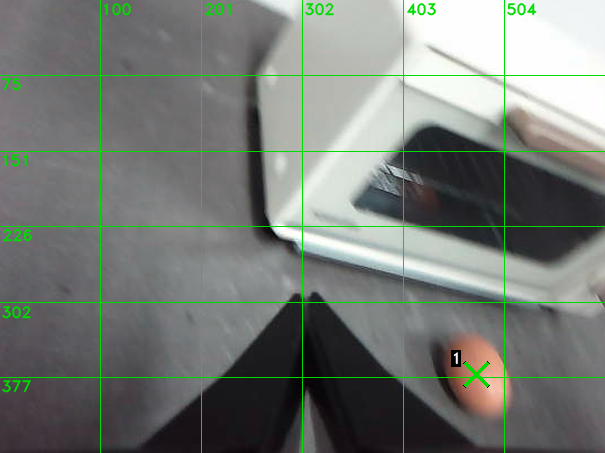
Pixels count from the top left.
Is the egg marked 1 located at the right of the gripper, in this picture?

Yes.

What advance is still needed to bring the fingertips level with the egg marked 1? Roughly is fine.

Roughly 20 cm.

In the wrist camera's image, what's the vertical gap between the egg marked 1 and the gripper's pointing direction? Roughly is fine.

19 cm down.

